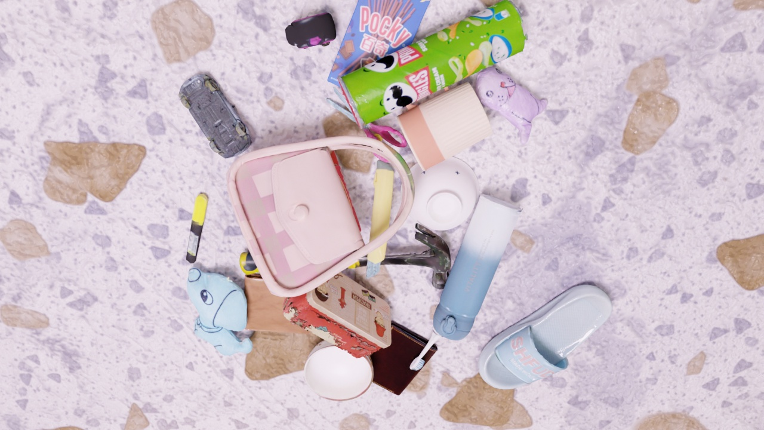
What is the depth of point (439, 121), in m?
0.702
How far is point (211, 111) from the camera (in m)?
0.742
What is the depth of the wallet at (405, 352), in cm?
93.9
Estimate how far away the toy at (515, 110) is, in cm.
73.8
